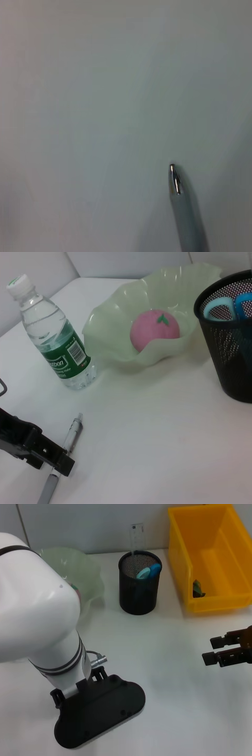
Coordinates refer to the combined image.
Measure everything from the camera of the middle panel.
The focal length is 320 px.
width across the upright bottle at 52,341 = 5.8 centimeters
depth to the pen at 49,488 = 35.8 centimeters
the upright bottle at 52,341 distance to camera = 42.9 centimeters
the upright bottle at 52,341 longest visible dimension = 18.0 centimeters
